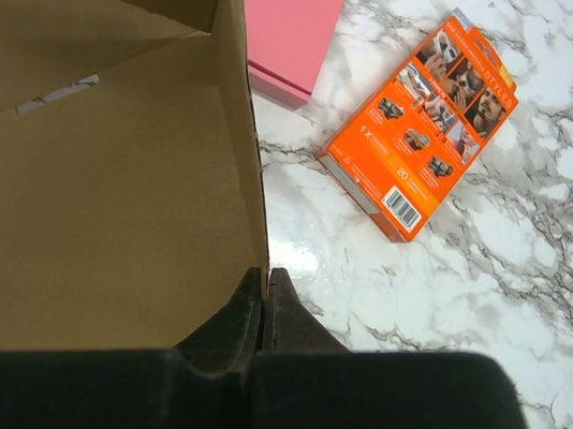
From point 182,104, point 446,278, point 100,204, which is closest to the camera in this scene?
point 182,104

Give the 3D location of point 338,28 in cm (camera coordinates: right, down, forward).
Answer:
(4.3, -15.3, 34.8)

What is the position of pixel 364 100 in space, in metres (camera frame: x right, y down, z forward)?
(0.064, -0.094, 0.350)

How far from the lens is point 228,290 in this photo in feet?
0.56

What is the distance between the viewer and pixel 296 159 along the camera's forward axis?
1.069 ft

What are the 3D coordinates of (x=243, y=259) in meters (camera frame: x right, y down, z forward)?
(-0.017, 0.018, 0.166)

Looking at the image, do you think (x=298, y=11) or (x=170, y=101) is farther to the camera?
(x=298, y=11)

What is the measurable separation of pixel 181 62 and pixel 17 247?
5.20 inches

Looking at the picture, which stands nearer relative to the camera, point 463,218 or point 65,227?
point 65,227

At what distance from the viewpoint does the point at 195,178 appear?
0.569 ft

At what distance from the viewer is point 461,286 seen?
0.37m

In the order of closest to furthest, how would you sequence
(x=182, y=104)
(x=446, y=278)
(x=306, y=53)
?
(x=182, y=104)
(x=306, y=53)
(x=446, y=278)

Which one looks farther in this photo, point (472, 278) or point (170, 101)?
point (472, 278)

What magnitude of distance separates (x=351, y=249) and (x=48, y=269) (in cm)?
21.2

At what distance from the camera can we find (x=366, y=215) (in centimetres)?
34.2

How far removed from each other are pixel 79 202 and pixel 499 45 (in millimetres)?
400

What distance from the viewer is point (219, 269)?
0.565ft

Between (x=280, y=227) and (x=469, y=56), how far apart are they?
0.722 ft

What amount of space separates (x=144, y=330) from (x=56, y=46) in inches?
5.28

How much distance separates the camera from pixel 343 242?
334mm

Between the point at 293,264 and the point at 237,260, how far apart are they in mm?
154

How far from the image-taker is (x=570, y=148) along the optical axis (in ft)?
1.41

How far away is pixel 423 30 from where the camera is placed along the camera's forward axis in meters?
0.38
